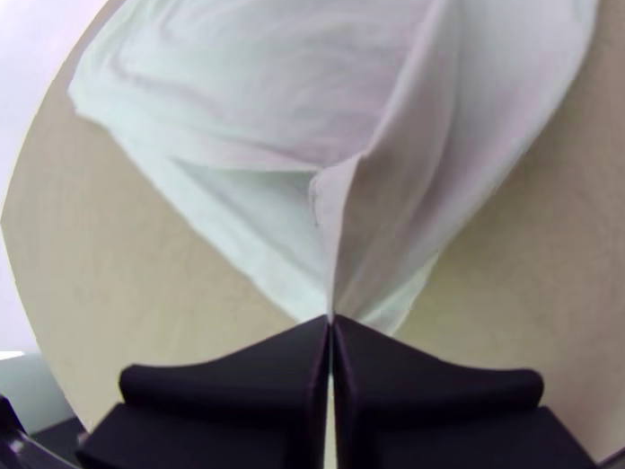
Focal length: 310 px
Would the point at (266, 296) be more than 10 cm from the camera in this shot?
Yes.

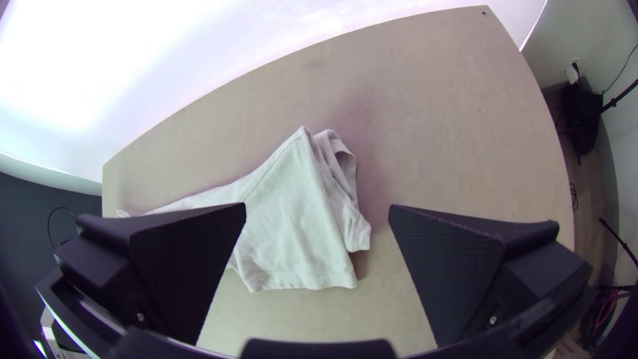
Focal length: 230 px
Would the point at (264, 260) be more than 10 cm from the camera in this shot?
Yes.

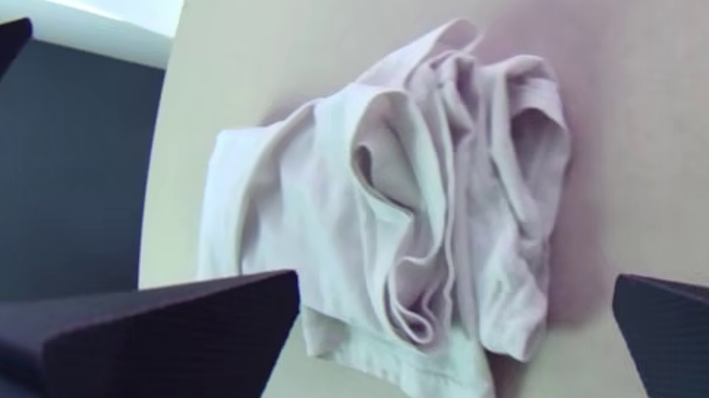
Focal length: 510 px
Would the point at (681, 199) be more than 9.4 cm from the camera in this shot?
Yes.

